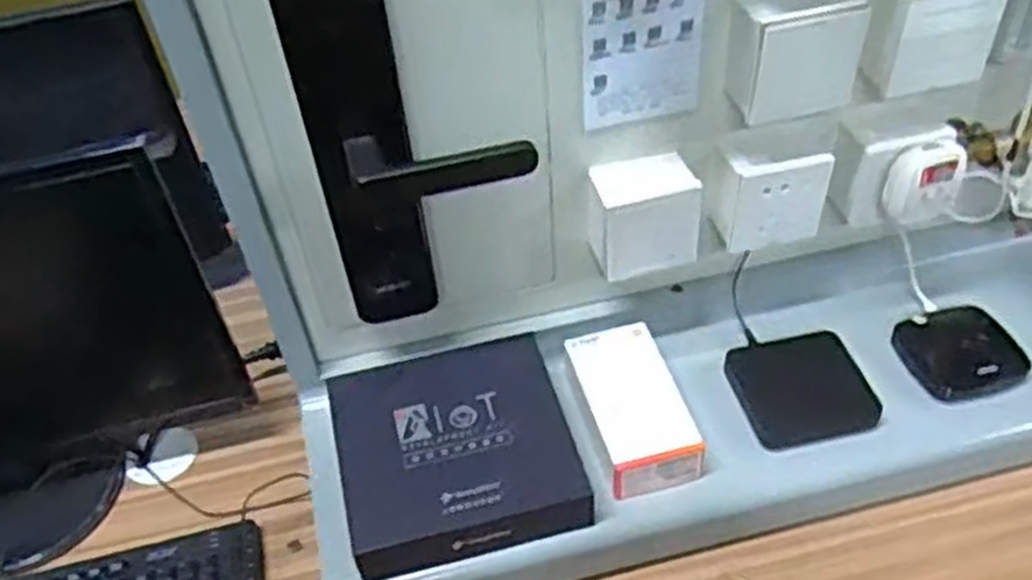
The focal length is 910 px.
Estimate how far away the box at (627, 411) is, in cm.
83.0
